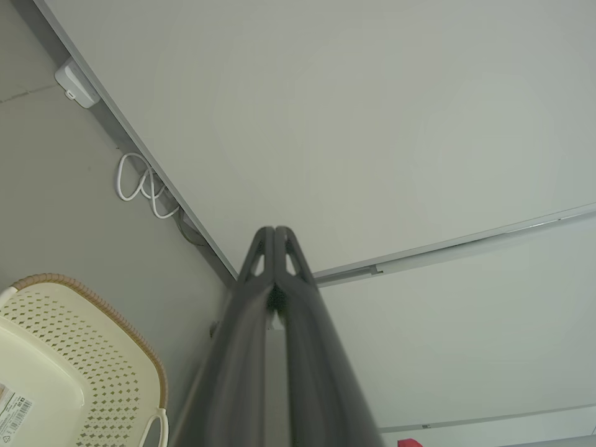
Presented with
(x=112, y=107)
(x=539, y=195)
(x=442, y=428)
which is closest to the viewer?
(x=112, y=107)

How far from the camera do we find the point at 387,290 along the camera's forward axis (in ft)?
3.253

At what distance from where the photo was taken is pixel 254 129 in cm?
68.7

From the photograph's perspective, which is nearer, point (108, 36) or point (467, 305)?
point (108, 36)

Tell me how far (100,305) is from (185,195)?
0.434 meters

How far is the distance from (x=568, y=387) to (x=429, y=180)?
1231 millimetres

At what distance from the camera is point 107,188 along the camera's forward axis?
23.92 inches

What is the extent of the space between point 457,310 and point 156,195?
0.992 meters

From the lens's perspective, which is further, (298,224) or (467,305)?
(467,305)

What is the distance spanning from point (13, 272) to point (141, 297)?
8.86 inches

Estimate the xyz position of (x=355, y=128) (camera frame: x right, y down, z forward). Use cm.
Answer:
(13.0, -21.4, 68.6)

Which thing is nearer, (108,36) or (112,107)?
(108,36)

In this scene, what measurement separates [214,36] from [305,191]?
40.0 centimetres

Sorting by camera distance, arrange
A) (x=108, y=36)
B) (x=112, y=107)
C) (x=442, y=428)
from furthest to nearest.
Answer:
1. (x=442, y=428)
2. (x=112, y=107)
3. (x=108, y=36)

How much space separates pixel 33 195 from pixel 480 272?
109.7cm

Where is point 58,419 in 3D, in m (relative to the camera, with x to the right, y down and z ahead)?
(-0.327, 0.270, 0.390)

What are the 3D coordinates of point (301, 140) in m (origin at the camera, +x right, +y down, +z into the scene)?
(0.008, -0.193, 0.702)

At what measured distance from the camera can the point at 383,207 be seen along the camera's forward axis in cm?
80.9

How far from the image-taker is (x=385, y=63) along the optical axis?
1.985ft

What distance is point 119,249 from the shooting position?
584 millimetres

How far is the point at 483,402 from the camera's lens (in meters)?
1.368

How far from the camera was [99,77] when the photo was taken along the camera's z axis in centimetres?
62.0

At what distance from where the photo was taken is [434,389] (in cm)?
132.4
